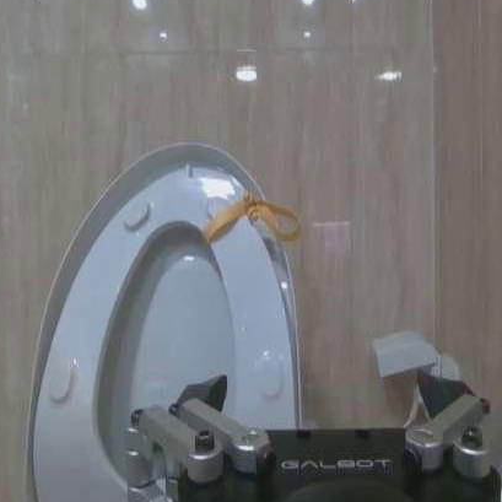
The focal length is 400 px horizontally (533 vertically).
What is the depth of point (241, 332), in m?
0.574
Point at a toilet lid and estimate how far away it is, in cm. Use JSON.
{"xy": [156, 311], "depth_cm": 64.2}
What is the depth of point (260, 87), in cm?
90.8
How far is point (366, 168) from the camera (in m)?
0.910
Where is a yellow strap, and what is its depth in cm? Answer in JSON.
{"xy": [249, 206], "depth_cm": 61.8}
